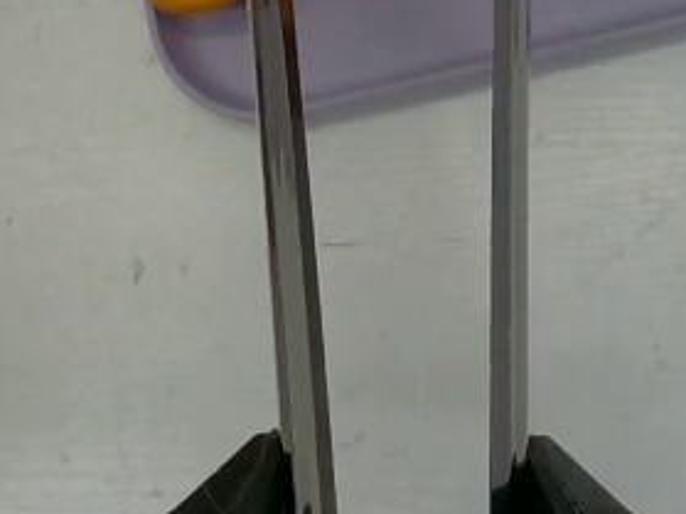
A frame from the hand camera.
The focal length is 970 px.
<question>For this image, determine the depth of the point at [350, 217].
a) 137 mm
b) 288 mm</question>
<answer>b</answer>
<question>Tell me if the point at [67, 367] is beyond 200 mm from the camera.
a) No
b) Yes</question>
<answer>b</answer>
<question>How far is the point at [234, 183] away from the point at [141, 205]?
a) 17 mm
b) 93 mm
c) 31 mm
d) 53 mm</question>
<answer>c</answer>
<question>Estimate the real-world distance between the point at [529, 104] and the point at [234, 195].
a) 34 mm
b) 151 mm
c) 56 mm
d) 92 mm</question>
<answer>d</answer>
